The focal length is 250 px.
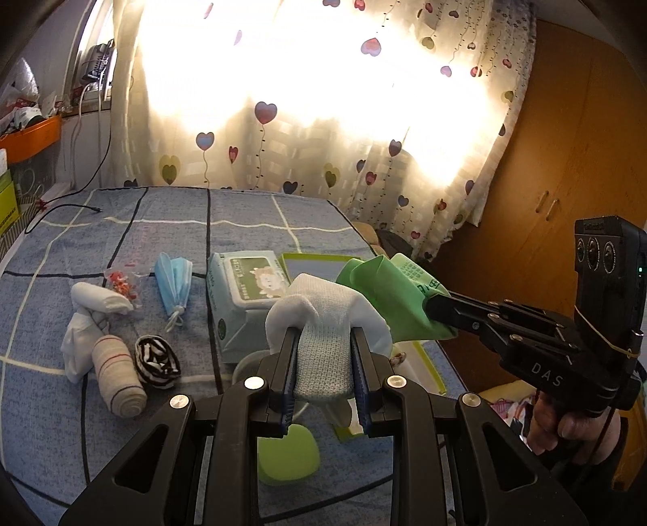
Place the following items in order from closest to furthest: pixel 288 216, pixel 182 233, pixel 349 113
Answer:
1. pixel 182 233
2. pixel 288 216
3. pixel 349 113

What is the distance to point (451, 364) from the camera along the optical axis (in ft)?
1.120

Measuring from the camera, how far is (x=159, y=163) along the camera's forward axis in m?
0.475

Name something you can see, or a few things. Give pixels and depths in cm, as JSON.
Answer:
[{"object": "green-labelled wet wipes pack", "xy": [243, 300], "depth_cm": 23.7}, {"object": "blue face mask", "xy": [174, 283], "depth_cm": 27.0}, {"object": "blue checked bedspread", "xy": [251, 219], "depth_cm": 49.6}]

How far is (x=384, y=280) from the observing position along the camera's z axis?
168 mm

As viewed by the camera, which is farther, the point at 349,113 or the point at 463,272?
the point at 463,272

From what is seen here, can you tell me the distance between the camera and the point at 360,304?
0.121m

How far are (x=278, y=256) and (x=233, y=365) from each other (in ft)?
0.714

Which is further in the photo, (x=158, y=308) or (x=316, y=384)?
(x=158, y=308)

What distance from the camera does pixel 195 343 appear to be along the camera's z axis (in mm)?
254

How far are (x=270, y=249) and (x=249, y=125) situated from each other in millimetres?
392

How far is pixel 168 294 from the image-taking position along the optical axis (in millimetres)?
263

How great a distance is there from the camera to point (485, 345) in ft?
0.407

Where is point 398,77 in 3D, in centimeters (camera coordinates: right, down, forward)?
(24.1, -60.4, 57.4)

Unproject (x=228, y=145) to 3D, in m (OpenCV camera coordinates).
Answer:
(-0.241, -0.325, 0.553)

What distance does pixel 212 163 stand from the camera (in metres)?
0.529

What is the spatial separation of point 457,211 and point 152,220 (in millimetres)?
1007

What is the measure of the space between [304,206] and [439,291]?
50.6cm
